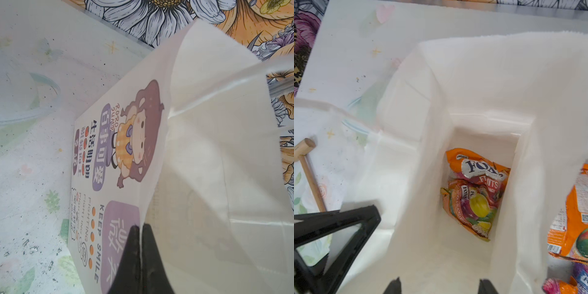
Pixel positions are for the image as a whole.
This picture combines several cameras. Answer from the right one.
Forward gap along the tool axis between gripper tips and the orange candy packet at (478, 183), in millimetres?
roughly 186 mm
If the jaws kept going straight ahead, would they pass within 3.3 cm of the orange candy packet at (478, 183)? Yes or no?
no
